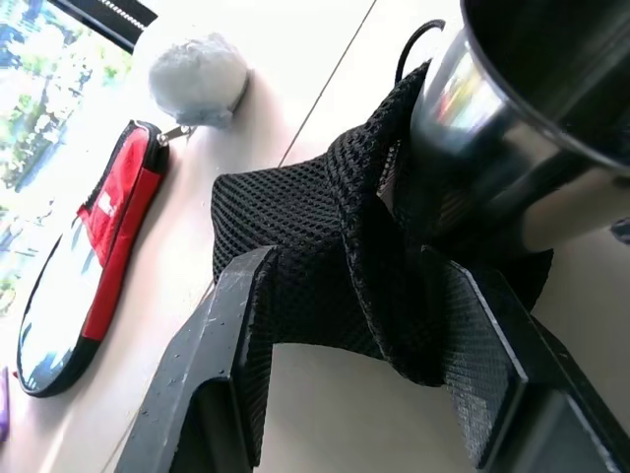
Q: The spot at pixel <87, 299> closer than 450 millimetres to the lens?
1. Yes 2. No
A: 1
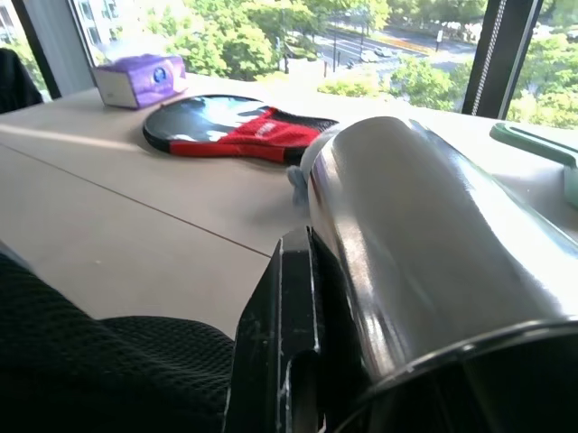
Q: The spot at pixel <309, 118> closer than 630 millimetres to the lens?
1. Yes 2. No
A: 1
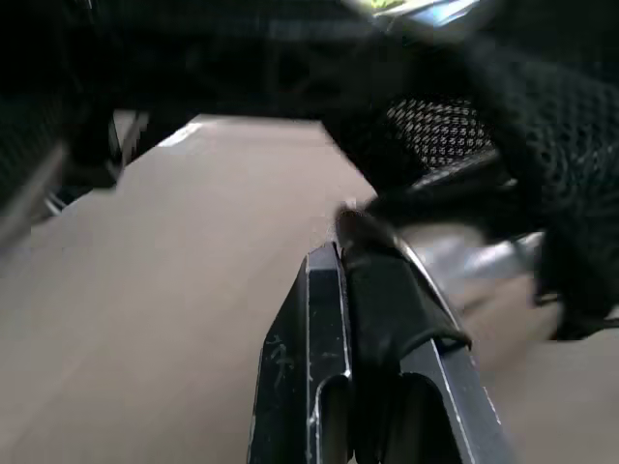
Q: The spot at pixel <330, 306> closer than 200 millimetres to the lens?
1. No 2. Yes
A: 2
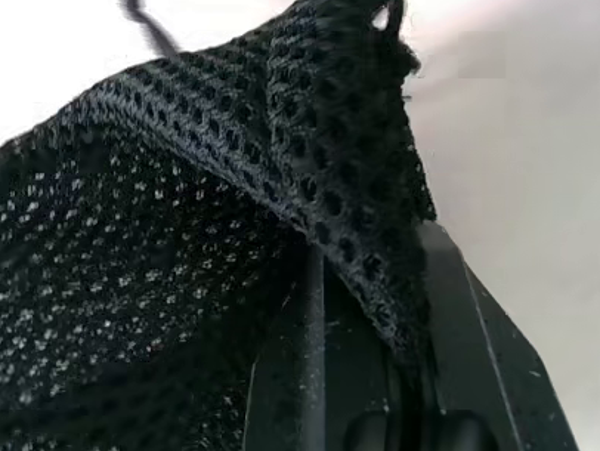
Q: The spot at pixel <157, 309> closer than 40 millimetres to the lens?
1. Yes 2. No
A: 2
